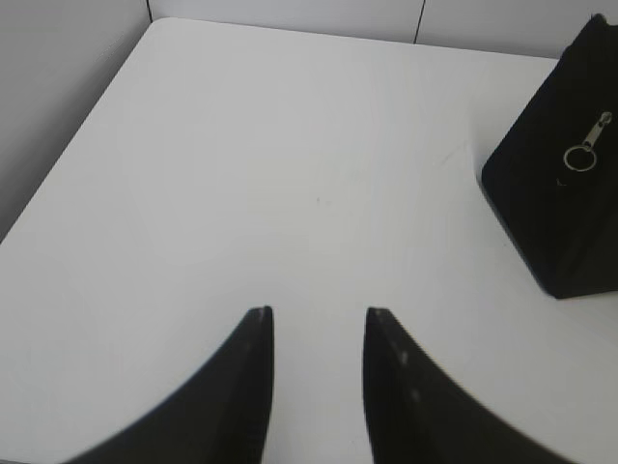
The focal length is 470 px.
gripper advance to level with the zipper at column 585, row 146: 28.0 centimetres
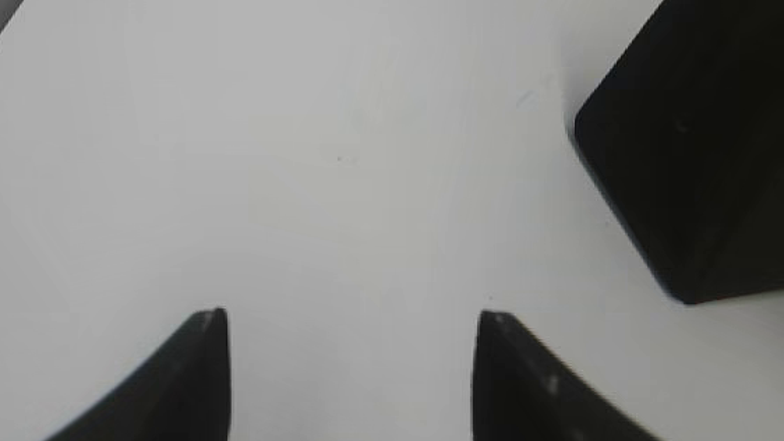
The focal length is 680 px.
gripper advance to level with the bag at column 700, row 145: 27.8 centimetres
